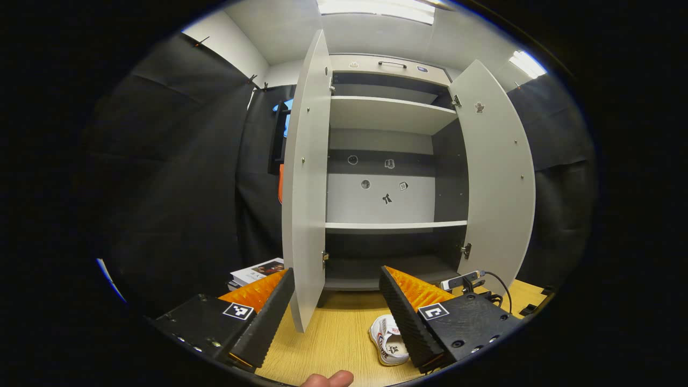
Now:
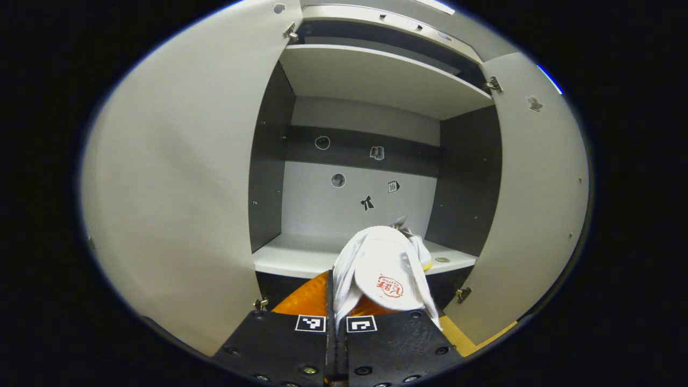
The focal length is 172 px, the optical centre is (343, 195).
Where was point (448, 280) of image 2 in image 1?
[452, 248]
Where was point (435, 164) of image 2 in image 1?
[432, 168]
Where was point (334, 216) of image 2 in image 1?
[365, 209]
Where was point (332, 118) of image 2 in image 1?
[357, 143]
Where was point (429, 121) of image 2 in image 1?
[423, 137]
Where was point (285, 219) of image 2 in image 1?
[331, 213]
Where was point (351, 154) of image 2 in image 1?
[372, 166]
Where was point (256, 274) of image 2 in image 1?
[320, 234]
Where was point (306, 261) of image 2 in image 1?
[351, 224]
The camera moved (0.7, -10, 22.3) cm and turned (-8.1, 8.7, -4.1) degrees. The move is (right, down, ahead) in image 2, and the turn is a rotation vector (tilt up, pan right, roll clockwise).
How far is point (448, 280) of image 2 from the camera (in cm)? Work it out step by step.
Same point in image 1: (452, 248)
Lens distortion: too large to triangulate
Estimated depth ≈ 34.6 cm
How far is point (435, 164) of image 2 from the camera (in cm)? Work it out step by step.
Same point in image 1: (432, 168)
Lens distortion: too large to triangulate
Estimated depth ≈ 47.0 cm
